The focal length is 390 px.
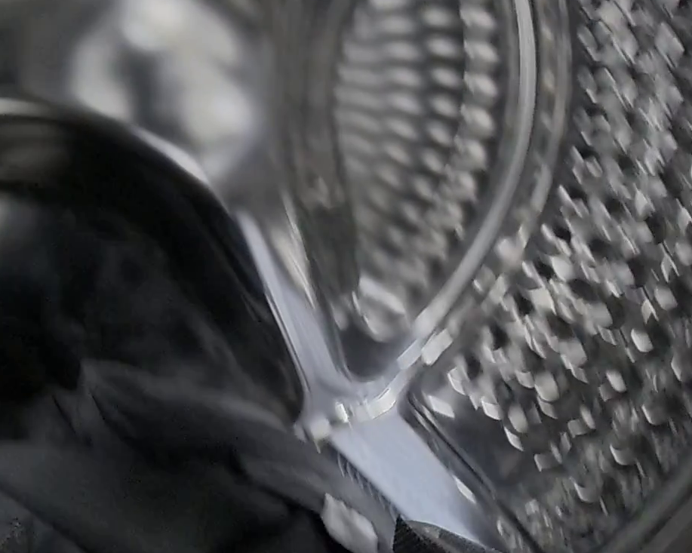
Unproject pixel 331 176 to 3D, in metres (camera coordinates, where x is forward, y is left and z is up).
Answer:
(0.202, 0.006, 0.050)

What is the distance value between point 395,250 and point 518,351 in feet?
0.347

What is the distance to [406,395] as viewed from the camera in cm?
30.4

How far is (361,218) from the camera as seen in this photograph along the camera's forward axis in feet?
0.746

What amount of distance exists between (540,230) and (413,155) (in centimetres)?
10.5

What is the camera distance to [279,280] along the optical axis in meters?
0.208

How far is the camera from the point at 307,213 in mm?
205

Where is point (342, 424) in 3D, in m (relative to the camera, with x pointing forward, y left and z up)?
(0.264, -0.001, -0.100)

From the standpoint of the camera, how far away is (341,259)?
0.228 meters

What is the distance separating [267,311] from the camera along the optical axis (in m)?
0.212

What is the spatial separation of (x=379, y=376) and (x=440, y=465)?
76 millimetres

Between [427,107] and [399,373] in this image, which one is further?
[399,373]

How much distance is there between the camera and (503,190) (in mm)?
281

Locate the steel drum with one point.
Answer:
(623,207)

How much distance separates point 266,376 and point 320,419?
0.059 meters

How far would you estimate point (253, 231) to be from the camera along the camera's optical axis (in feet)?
0.631

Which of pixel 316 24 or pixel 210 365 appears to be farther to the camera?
pixel 210 365
